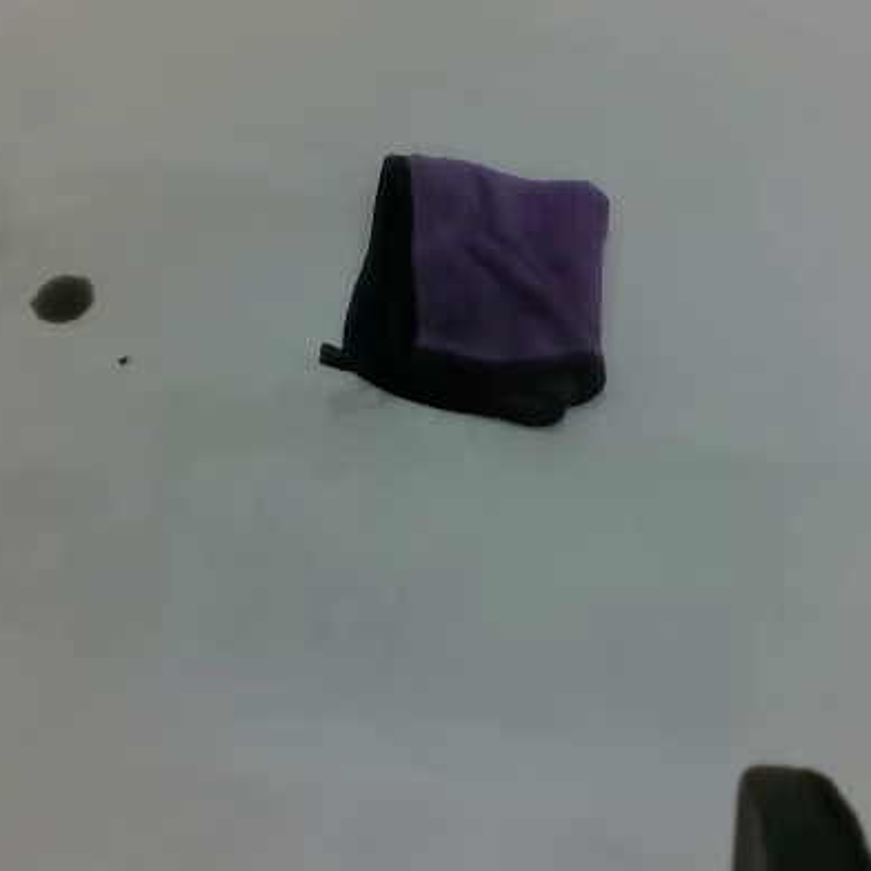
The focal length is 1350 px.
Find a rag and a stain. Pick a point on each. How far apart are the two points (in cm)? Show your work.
Rag: pixel (492, 292), depth ~ 58.5 cm
Stain: pixel (63, 296), depth ~ 59.7 cm
Difference across the image ~ 18.8 cm
Depth difference = 59.7 - 58.5 = 1.2 cm
Straight-line distance = sqrt(difference across the image**2 + depth difference**2) = sqrt(18.8**2 + 1.2**2) = 18.8 cm
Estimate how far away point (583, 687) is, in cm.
50.4
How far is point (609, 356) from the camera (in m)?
0.582
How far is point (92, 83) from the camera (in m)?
0.665
